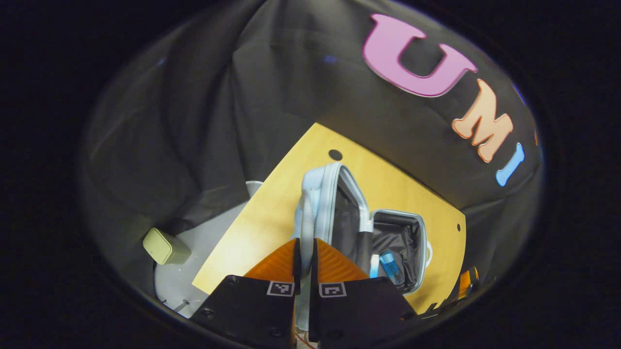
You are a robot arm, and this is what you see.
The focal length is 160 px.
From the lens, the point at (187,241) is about 27.4 in away.
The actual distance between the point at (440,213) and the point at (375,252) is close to 19.6 in.
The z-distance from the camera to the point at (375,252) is 14.1 in.
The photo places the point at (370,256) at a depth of 11.6 in.
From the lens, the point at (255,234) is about 12.4 in away.
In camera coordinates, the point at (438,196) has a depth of 24.1 in.
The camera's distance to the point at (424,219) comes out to 19.5 in.
